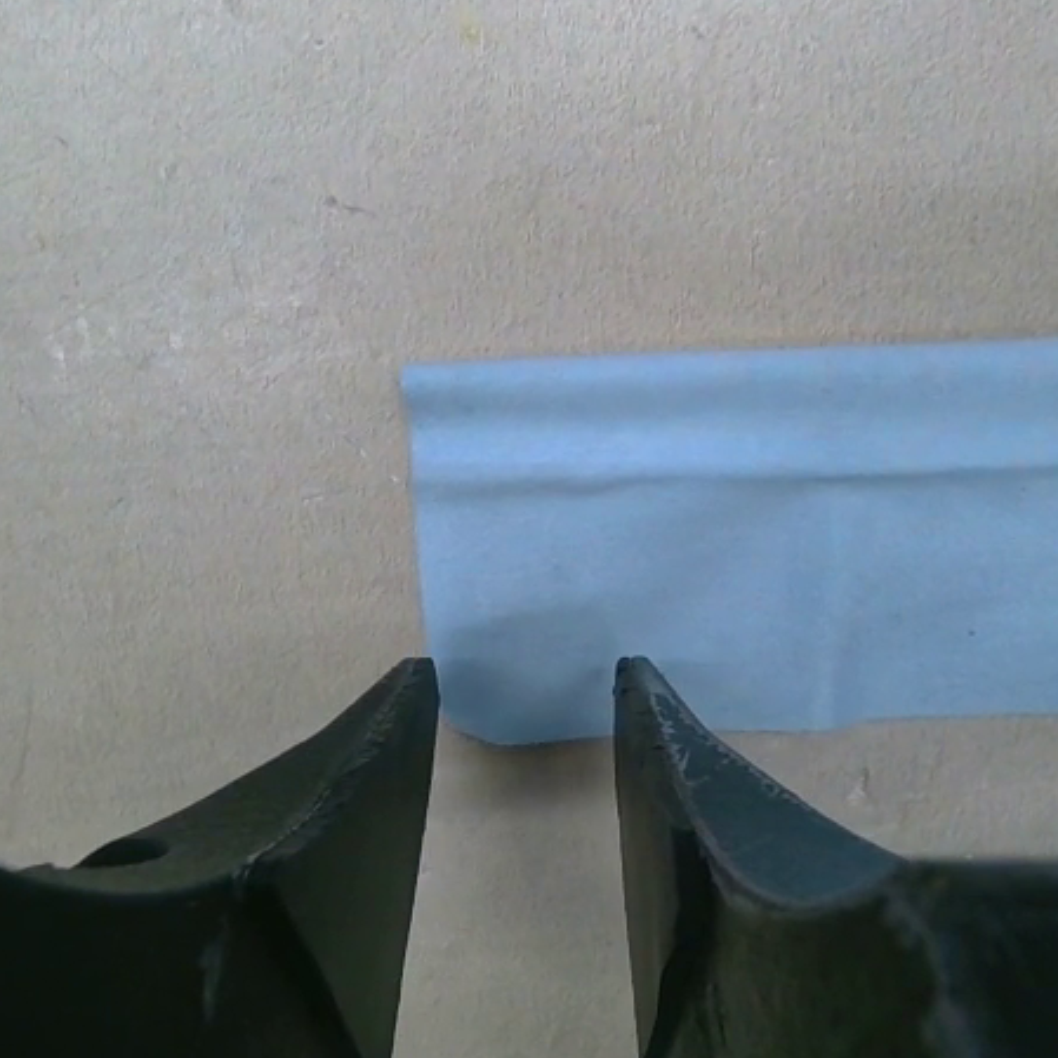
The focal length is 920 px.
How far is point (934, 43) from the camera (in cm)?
14.2
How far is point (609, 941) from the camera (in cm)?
17.4
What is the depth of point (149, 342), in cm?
15.1
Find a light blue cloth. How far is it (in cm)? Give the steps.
Position in the image: (837, 538)
Endpoints: (826, 350), (842, 724)
Size in the image = sqrt((842 - 826)^2 + (724 - 350)^2) = 374 px
Physical size ≈ 6.6 cm
Distance = focal length * physical size / size in the image = 920 * 6.6 / 374 = 16.2 cm
